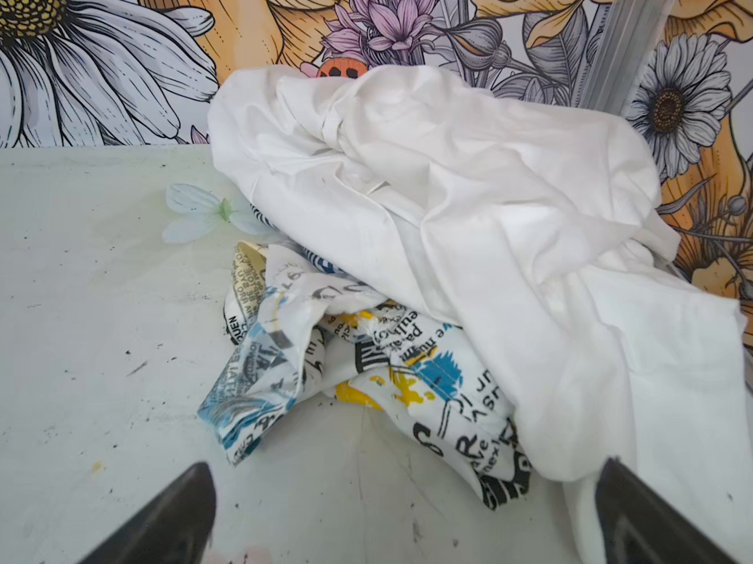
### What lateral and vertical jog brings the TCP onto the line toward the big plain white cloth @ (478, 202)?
Right: 1.4 inches and up: 1.2 inches.

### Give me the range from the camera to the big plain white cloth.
Approx. 7.0 inches.

